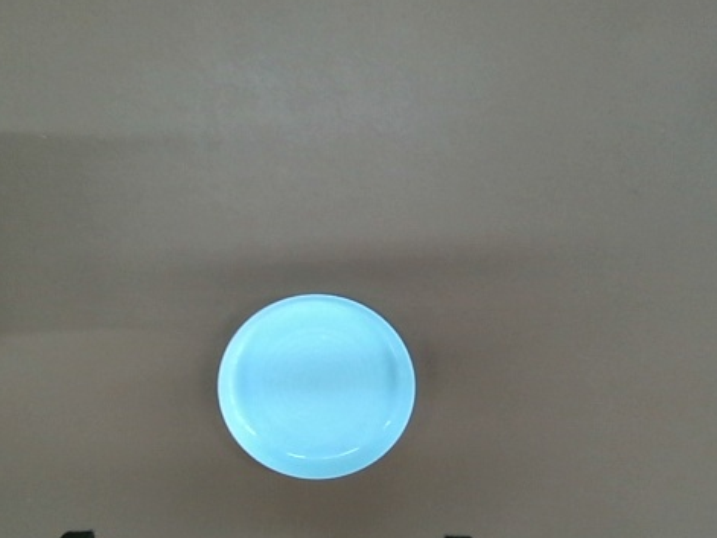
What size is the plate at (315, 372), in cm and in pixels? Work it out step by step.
Physical size ≈ 18.5 cm
Edges: (218, 386), (414, 386)
Size in pixels = 414 − 218 = 196 px
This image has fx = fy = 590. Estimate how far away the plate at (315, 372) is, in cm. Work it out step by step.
Distance from the camera = focal length × physical size ÷ size in pixels = 590 × 18.5 ÷ 196 = 55.7 cm
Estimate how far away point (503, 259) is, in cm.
53.6
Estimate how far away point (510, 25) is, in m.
0.483
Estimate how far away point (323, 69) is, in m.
0.494
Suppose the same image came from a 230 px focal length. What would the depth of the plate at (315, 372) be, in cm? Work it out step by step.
Distance from the camera = focal length × physical size ÷ size in pixels = 230 × 18.5 ÷ 196 = 21.7 cm
